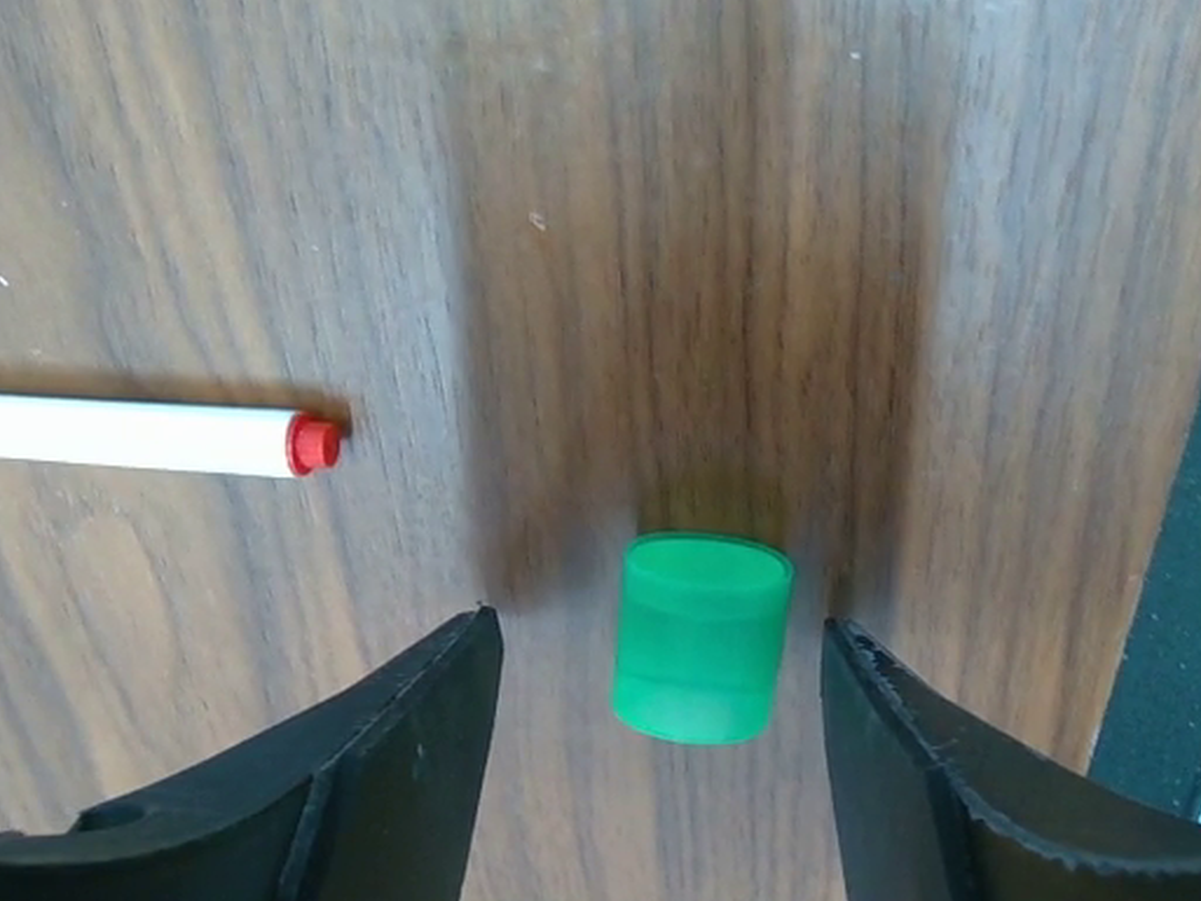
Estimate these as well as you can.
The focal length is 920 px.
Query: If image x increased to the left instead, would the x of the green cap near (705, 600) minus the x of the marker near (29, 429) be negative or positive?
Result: negative
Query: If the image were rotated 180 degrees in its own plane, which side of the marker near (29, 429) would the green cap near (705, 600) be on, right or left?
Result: left
